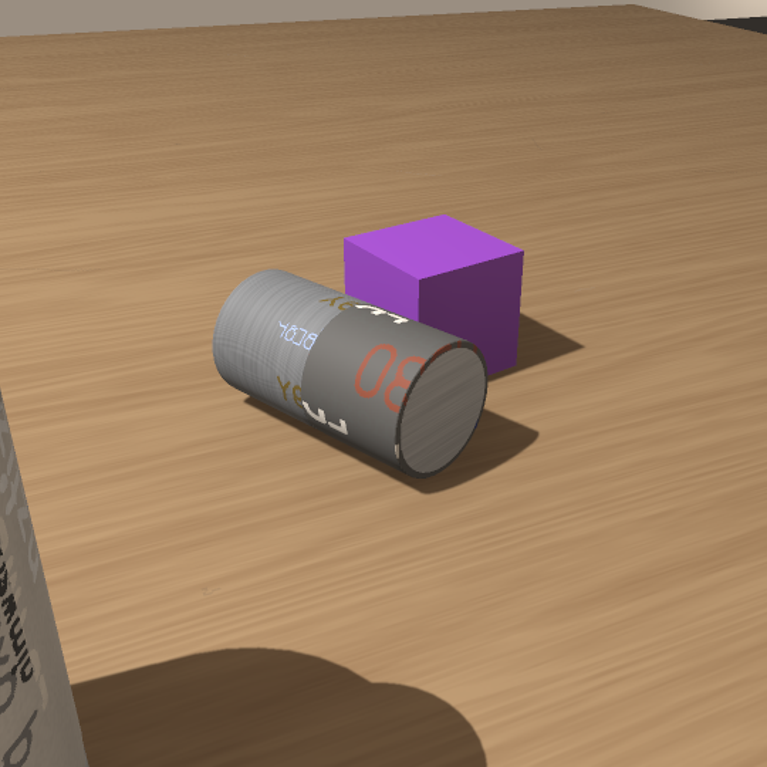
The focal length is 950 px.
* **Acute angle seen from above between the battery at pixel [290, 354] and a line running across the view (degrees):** 42
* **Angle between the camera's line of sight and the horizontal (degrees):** 29
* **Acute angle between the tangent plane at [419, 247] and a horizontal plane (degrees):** 0
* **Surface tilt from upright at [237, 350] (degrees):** 13
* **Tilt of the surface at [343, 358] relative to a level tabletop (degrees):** 47
